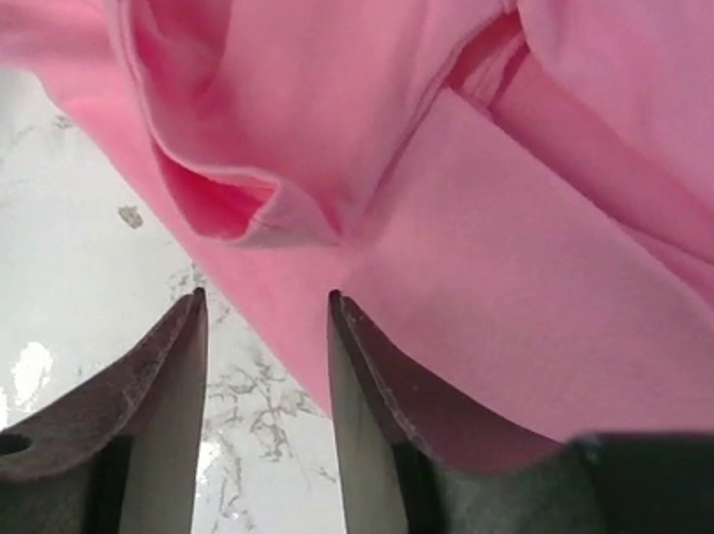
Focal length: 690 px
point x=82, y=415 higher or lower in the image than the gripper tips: Lower
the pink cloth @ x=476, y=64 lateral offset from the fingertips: Right by 0.05 meters
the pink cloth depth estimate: 0.17 meters
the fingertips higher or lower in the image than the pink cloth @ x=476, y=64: Lower
